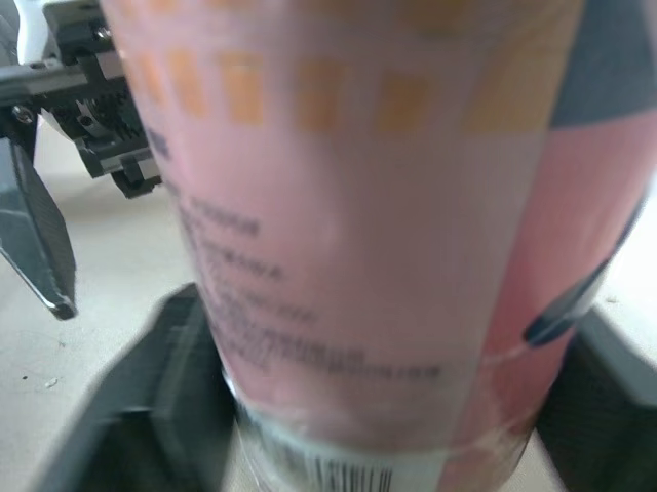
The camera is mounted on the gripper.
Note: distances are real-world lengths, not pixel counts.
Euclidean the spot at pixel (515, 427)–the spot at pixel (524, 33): 54 mm
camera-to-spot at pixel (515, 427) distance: 60 mm
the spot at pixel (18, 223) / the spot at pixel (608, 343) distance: 113 mm
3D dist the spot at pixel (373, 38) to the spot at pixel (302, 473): 59 mm
